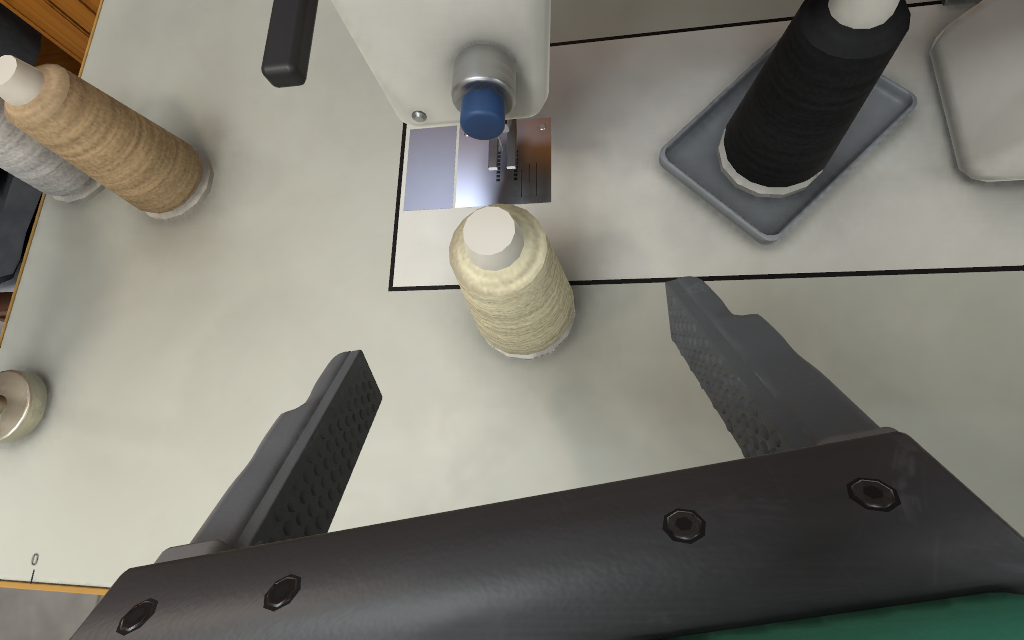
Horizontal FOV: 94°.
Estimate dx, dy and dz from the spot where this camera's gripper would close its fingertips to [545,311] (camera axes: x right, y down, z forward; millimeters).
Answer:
(15, -11, 79)

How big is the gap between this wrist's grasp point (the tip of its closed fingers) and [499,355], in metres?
0.142

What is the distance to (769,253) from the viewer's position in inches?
11.17

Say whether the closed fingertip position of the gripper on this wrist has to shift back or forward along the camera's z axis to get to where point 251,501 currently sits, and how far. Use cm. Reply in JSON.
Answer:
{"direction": "back", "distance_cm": 5.5}

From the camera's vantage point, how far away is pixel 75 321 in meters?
0.349

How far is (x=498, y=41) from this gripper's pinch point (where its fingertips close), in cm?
11.9

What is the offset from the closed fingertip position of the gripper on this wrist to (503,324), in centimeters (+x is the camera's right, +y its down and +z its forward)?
(-0.5, -0.5, 7.9)

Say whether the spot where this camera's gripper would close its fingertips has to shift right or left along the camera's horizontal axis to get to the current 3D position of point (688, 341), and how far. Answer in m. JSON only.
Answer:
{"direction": "right", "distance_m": 0.046}

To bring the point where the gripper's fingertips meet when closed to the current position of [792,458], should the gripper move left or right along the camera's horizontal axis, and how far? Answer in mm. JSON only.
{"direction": "right", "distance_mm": 34}

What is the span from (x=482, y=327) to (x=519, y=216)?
0.074 meters

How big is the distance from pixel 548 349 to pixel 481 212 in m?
0.117

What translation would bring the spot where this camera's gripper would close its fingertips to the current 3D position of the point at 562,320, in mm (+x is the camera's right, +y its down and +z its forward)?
(27, -7, 108)

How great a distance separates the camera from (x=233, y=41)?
397mm

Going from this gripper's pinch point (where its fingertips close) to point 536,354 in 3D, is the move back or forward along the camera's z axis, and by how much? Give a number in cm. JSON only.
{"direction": "forward", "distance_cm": 13.3}

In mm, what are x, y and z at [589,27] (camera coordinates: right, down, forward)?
(56, -212, 346)

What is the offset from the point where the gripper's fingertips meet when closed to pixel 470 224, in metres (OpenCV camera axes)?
(-0.017, -0.045, 0.037)

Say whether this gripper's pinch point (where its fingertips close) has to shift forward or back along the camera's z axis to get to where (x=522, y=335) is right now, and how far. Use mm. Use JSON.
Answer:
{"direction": "forward", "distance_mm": 93}

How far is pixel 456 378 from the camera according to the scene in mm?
294

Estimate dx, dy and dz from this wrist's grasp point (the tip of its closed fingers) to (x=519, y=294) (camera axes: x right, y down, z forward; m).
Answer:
(0.002, -0.018, 0.049)

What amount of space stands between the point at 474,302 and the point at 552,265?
0.039 meters
